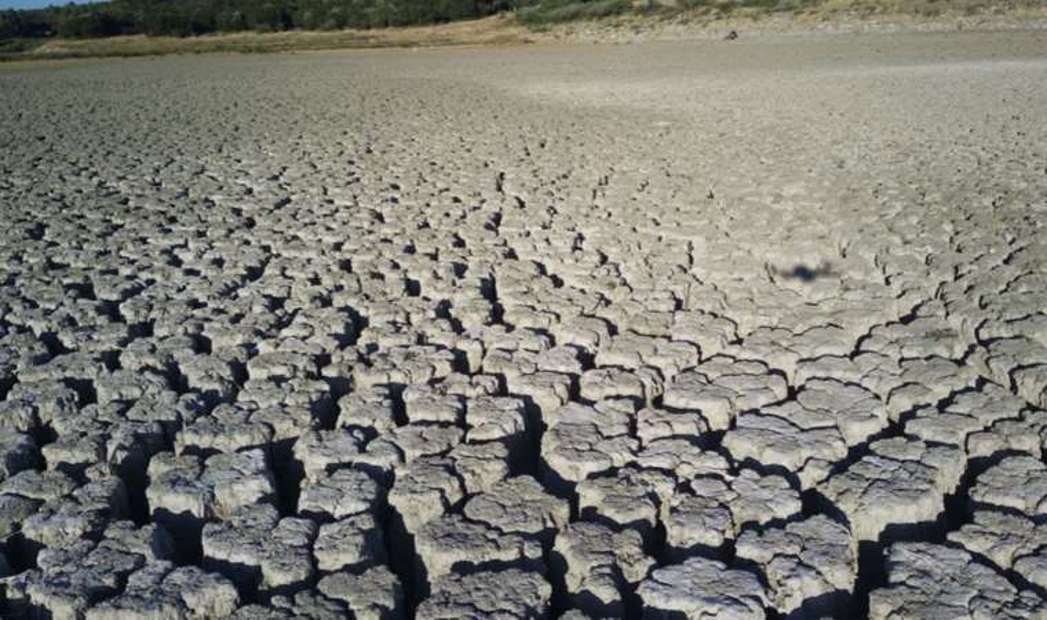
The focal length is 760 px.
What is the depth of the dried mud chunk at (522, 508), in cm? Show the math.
Endpoints: (462, 509), (570, 515)
True size ≈ 25.6 cm
Size in pixels = sqrt((570 - 462)^2 + (515 - 509)^2) = 108 px
Distance from the camera = focal length * true size / size in pixels = 760 * 25.6 / 108 = 180.1 cm
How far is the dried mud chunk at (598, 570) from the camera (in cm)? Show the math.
Endpoints: (560, 560), (654, 560)
True size ≈ 20.3 cm
Size in pixels = 654 - 560 = 94 px
Distance from the camera = focal length * true size / size in pixels = 760 * 20.3 / 94 = 164.1 cm
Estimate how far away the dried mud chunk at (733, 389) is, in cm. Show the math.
Endpoints: (662, 404), (788, 384)
True size ≈ 38.6 cm
Size in pixels = sqrt((788 - 662)^2 + (404 - 384)^2) = 128 px
Distance from the camera = focal length * true size / size in pixels = 760 * 38.6 / 128 = 229.2 cm
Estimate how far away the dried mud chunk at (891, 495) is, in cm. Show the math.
Endpoints: (853, 534), (961, 449)
True size ≈ 33.1 cm
Size in pixels = sqrt((961 - 853)^2 + (534 - 449)^2) = 137 px
Distance from the camera = focal length * true size / size in pixels = 760 * 33.1 / 137 = 183.6 cm
